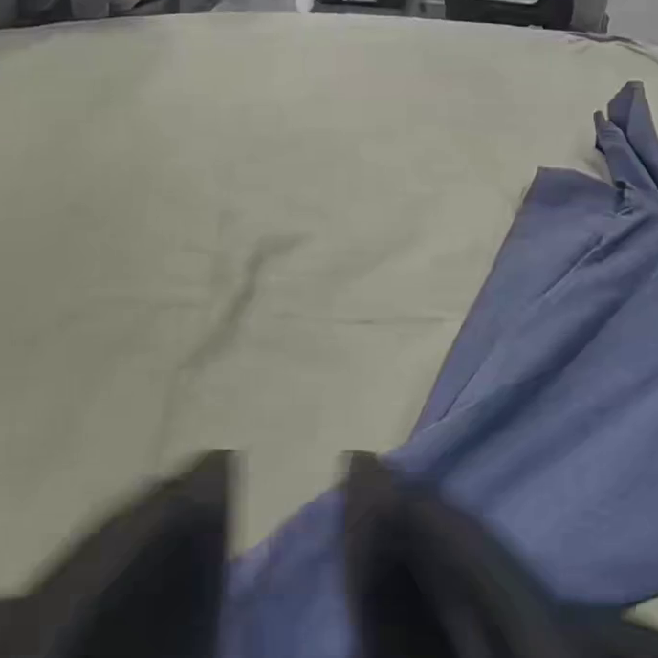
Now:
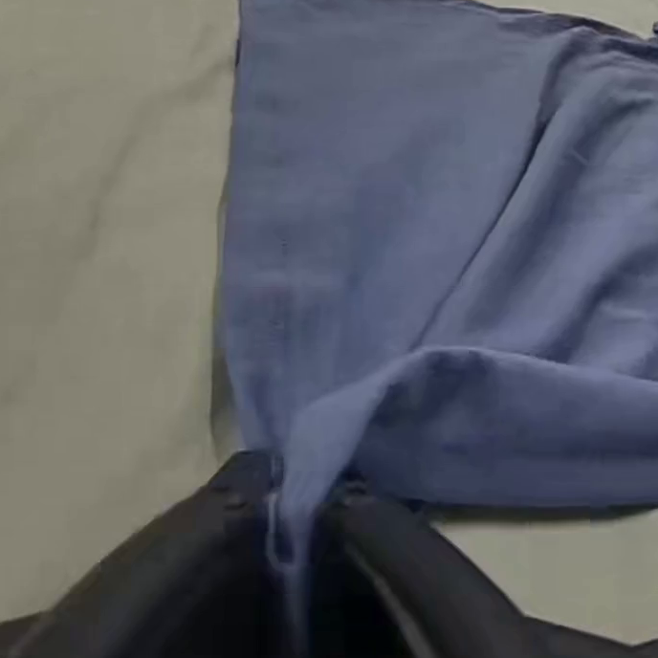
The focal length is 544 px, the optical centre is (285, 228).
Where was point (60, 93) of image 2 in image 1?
[79, 352]
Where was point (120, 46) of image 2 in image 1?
[128, 280]
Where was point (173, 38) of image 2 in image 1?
[179, 263]
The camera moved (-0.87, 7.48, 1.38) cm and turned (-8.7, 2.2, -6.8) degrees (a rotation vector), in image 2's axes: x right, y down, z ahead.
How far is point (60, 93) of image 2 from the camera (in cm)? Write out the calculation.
Same point in image 1: (79, 352)
Lens distortion: too large to triangulate
Estimated depth ≈ 24.3 cm
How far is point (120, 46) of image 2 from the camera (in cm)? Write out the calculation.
Same point in image 1: (128, 280)
Lens distortion: too large to triangulate
Estimated depth ≈ 28.6 cm
